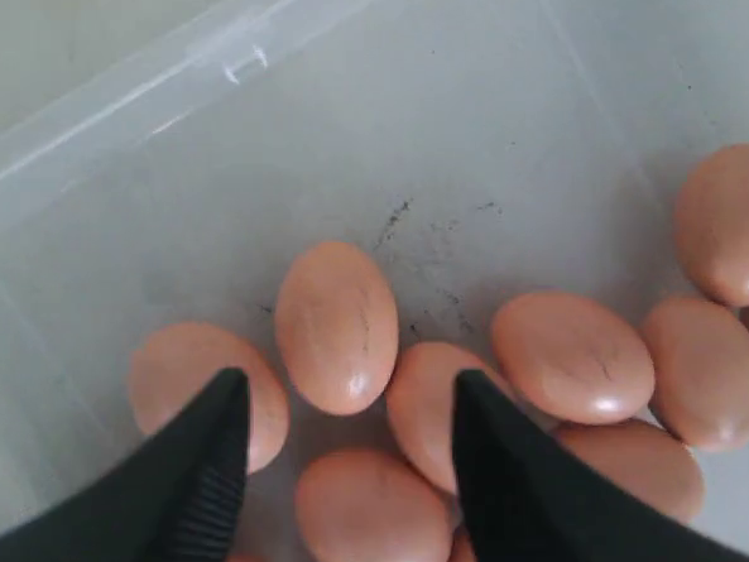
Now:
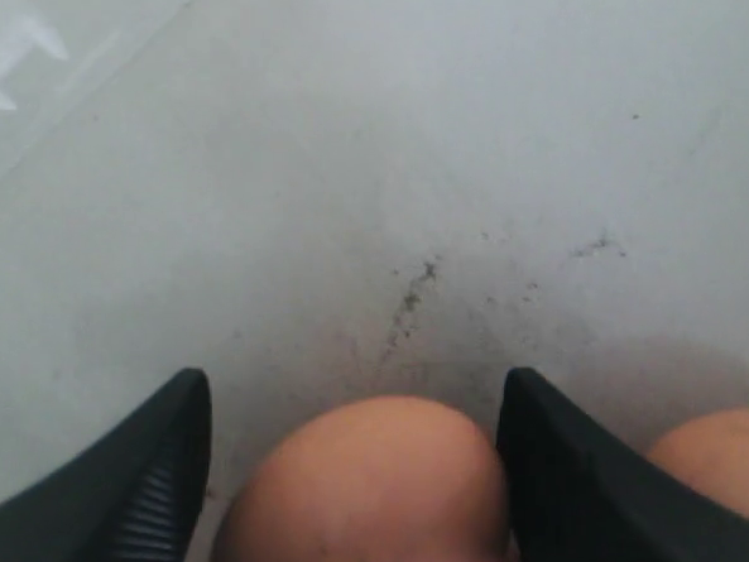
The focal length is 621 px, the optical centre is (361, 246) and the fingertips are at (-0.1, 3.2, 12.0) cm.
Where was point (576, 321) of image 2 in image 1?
[474, 243]
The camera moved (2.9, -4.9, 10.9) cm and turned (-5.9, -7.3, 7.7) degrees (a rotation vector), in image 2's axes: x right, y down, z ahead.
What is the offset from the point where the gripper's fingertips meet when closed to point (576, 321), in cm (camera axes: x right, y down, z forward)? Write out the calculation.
In image 1: (474, 243)
Lens distortion: small
Corrected for the turn = (474, 243) rotated by (5.9, 7.3, -7.7) degrees = (553, 157)
Disparity in y = 157 − 321 = -164 px
Pixels from centre = 157 − 246 = -89 px
Depth = (focal length × move down − pixels from centre × move ahead) / disparity = (621 × (-4.9) − (-89) × 10.9) / (-164) = (-3042.9 − (-970.1)) / (-164) = -2072.8 / (-164) = 12.6 cm
Right of the camera = (x − centre x) × depth / focal length = (576 − 361) × 12.6 / 621 = 4.4 cm
Down from the camera = (y − centre y) × depth / focal length = (321 − 246) × 12.6 / 621 = 1.5 cm
From the fingertips = (right, down, depth) − fingertips = (4.4, 1.5, 12.6) − (-0.1, 3.2, 12.0) = (4.5, -1.7, 0.6) cm
Between the fingers? maybe
